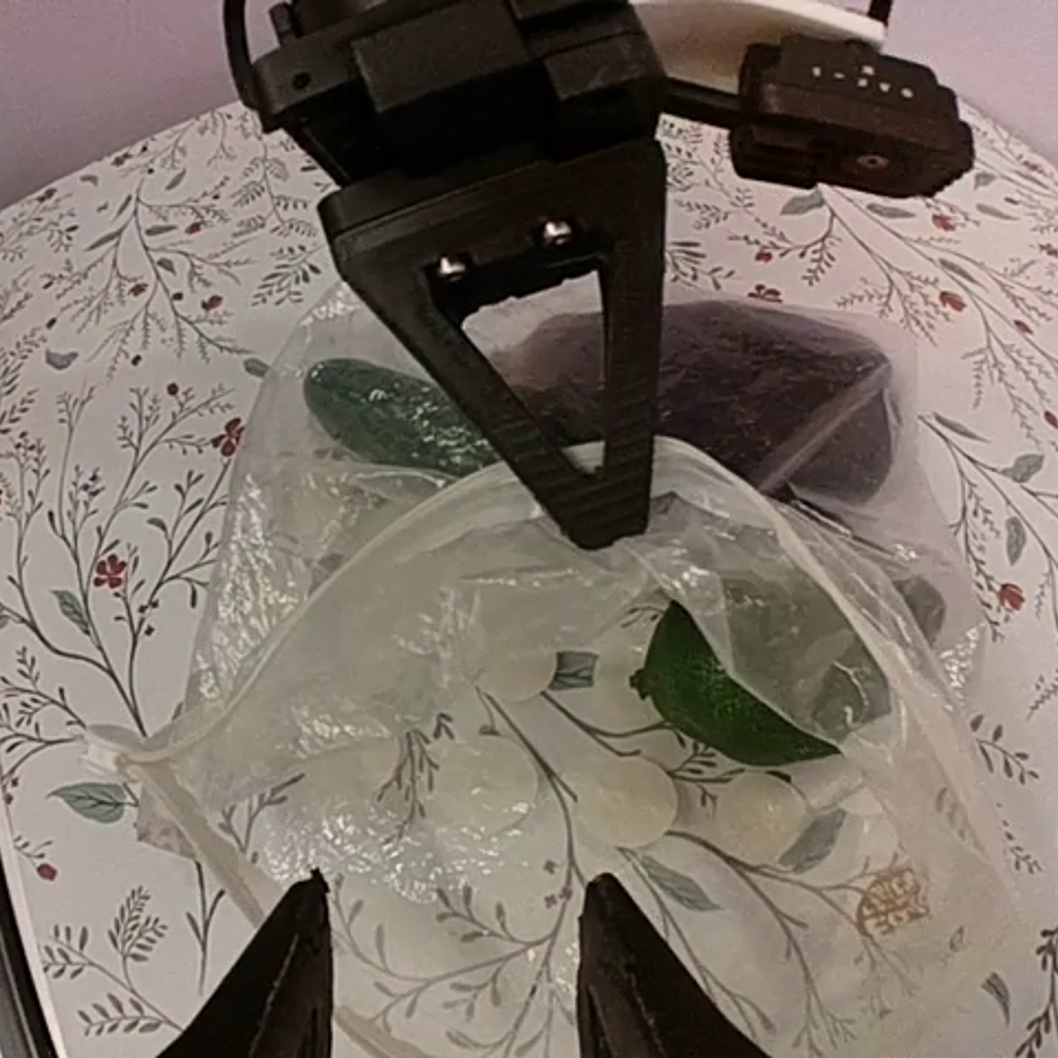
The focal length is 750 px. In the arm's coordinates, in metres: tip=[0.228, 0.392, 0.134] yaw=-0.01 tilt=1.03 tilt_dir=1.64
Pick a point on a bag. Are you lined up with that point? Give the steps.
Bag: pixel (391, 737)
Where the gripper would land if lowered vertically: (507, 937)
Error right in the picture ≈ -0.035 m
Error up in the picture ≈ 0.065 m
Picture right, in the arm's axes = (cos(yaw), sin(yaw)) = (cos(-0.01), sin(-0.01)) = (1.000, -0.010)
Picture up, in the arm's axes = (-sin(yaw), cos(yaw)) = (0.010, 1.000)
Move = error right * picture right + error up * picture up = -0.035 * (1.000, -0.010) + 0.065 * (0.010, 1.000) = (-0.034, 0.065) m
New position = tip + move = (0.228, 0.392) + (-0.034, 0.065) = (0.194, 0.457) m
Distance to move = sqrt((-0.034)^2 + 0.065^2) = 0.073 m
Lined up (within 0.02 m)? 0.073 >= 0.02, so no
